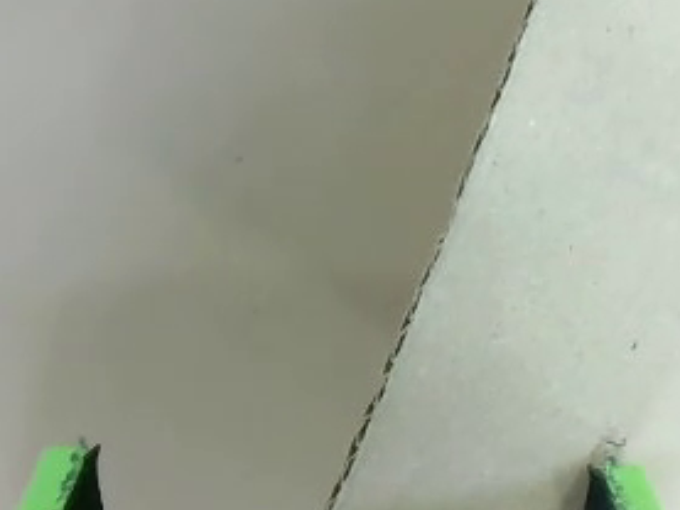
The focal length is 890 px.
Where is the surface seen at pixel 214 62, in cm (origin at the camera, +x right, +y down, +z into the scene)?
(-3.7, -5.7, 25.8)

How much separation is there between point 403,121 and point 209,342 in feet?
0.295

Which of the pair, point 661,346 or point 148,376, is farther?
point 148,376

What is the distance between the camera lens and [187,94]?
25.9cm

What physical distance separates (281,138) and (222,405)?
0.085 metres

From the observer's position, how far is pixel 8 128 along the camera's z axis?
0.252 metres

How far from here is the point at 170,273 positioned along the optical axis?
0.873 feet

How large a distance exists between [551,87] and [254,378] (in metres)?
0.178

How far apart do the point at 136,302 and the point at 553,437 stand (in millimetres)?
165

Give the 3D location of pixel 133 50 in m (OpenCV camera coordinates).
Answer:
(-0.061, -0.061, 0.254)

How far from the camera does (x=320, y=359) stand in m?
0.277

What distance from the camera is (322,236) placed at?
0.271 meters

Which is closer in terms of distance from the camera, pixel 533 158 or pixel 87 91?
pixel 533 158

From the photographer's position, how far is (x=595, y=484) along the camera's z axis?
133mm

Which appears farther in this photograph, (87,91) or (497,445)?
(87,91)

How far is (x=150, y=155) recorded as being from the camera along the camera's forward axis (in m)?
0.260

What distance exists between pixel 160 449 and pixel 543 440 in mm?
171

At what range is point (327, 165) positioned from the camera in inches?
10.54

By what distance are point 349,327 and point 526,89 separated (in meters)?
0.168

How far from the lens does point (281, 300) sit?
10.71 inches

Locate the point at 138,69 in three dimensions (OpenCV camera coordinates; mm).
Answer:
(-59, -55, 255)
